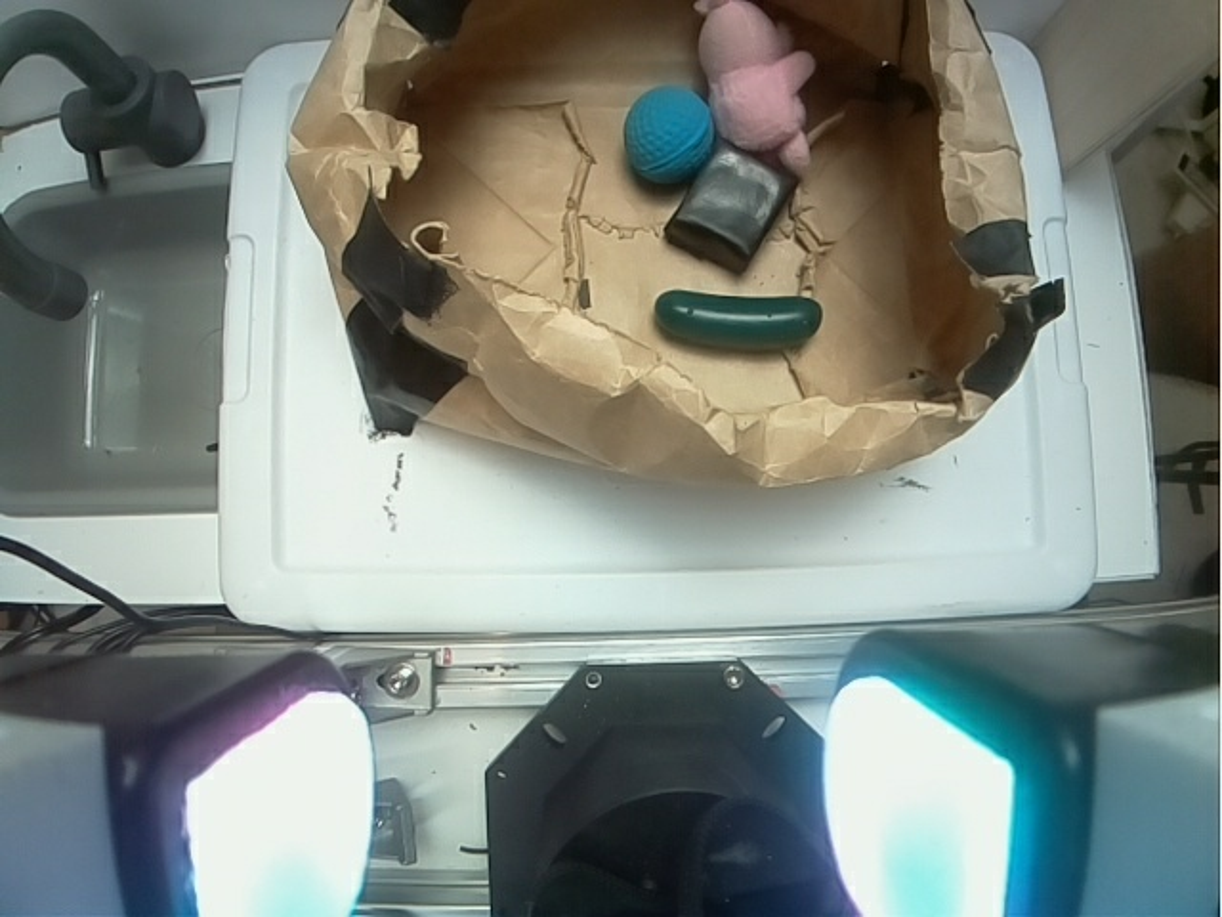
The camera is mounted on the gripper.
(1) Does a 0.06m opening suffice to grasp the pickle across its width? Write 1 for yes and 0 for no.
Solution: 1
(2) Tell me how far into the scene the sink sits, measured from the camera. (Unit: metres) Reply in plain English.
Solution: The distance from the camera to the sink is 0.327m.
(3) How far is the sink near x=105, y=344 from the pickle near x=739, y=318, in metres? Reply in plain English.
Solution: The direct distance between the sink and the pickle works out to 0.333m.
